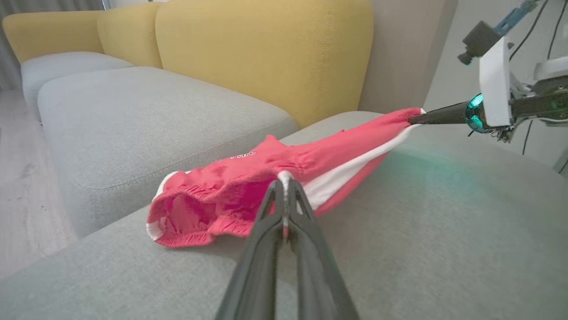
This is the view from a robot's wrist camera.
**Question:** The spot at pixel [288, 21] and the spot at pixel [71, 303]: which one is nearer to the camera? Answer in JSON.
**Answer:** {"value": "spot at pixel [71, 303]"}

**Question:** Depth order question: does the spot at pixel [443, 293] come after the spot at pixel [224, 63] going away from the camera? Answer in JSON.
**Answer:** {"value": false}

**Question:** Estimate the distance from the camera to the spot at pixel [154, 80]. [centimeters] Answer in JSON.
**Answer:** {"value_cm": 83.5}

